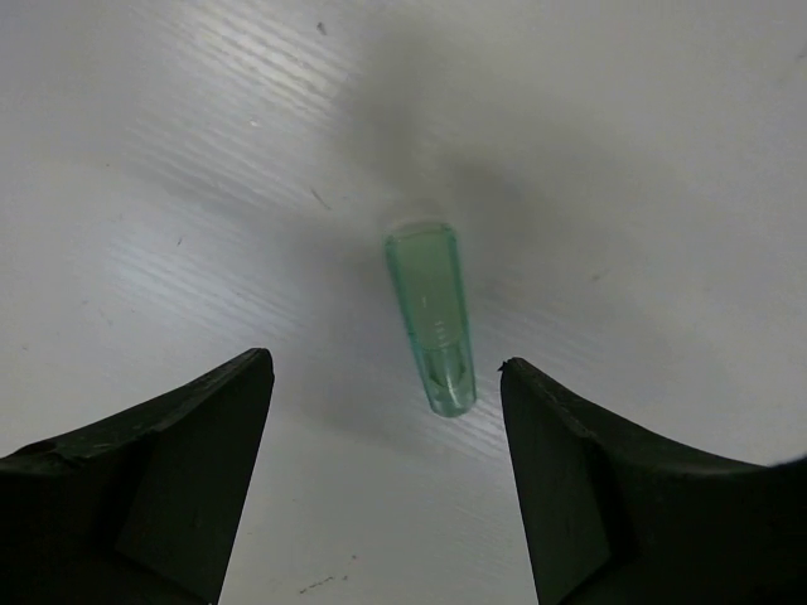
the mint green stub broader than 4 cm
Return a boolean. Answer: false
